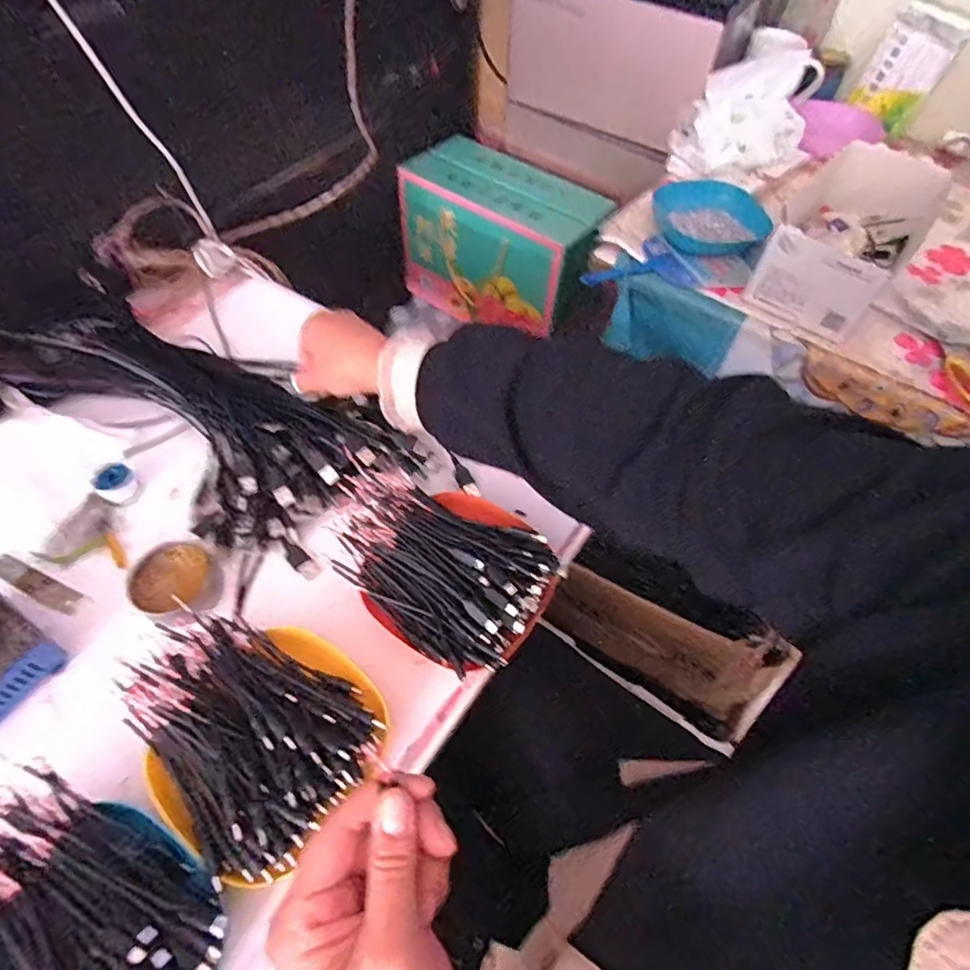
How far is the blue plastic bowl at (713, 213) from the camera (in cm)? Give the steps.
Edge pixels: (653, 217), (771, 217)
Real size ~ 15.0 cm
Size in the image = 771 - 653 = 118 px
Focal length ~ 580 px
Depth = focal length * real size / size in the image = 580 * 15.0 / 118 = 73.7 cm
